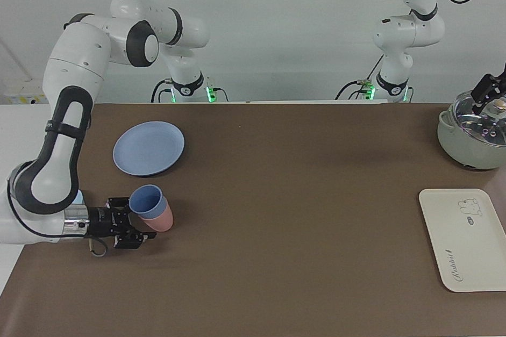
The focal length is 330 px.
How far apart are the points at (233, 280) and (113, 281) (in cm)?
31.1
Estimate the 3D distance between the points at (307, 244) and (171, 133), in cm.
60.9
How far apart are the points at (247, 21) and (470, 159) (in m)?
1.202
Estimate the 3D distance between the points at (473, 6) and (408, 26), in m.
0.789
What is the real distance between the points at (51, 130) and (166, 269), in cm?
43.9
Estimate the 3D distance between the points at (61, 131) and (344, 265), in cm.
72.4
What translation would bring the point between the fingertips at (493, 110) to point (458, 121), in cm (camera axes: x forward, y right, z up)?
28.1, 6.1, 1.3
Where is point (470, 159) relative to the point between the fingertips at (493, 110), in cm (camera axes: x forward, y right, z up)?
28.6, 10.2, -10.4
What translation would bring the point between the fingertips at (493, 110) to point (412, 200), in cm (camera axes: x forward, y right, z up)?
26.5, -8.7, -23.0
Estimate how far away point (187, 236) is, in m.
0.932
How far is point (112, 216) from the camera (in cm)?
79.7
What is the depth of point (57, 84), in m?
0.671
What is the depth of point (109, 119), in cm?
118.0
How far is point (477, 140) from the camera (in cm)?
99.4
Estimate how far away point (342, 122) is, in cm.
120.3
